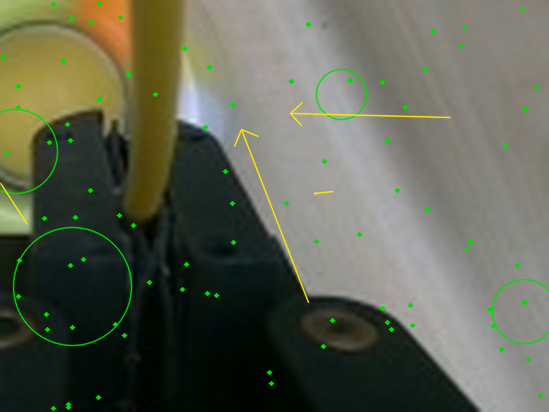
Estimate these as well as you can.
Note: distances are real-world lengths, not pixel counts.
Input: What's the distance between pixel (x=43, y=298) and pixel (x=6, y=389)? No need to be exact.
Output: 17 mm
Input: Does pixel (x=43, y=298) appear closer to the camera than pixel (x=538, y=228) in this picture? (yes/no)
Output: Yes
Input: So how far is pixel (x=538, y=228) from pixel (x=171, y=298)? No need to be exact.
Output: 210 mm
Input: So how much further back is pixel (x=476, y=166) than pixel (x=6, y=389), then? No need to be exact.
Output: 209 mm
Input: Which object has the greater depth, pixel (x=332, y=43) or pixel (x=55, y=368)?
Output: Pixel (x=332, y=43)
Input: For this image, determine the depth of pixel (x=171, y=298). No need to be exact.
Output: 85 mm
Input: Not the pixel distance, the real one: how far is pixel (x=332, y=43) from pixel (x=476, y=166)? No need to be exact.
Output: 53 mm
